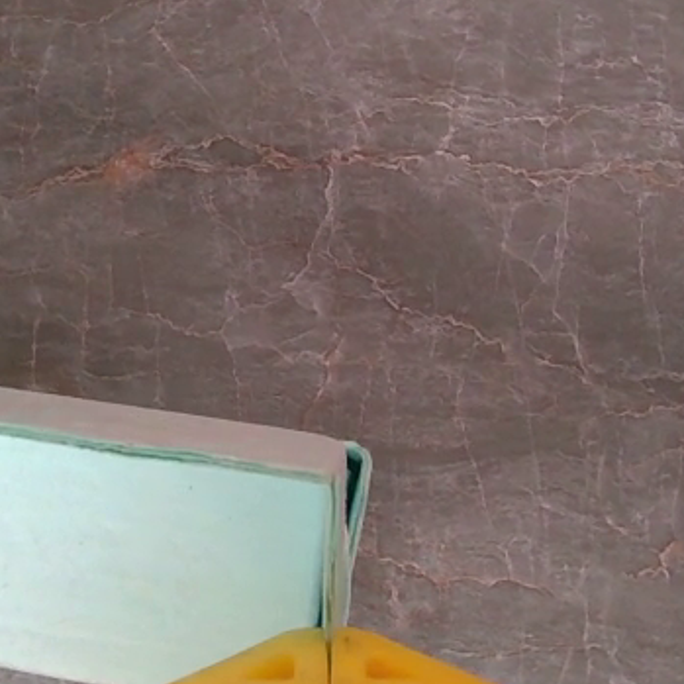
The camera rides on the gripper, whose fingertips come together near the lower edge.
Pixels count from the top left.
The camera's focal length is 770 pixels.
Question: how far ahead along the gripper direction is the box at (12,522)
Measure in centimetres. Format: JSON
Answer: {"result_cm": 1.9}

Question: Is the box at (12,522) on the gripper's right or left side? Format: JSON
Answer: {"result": "left"}

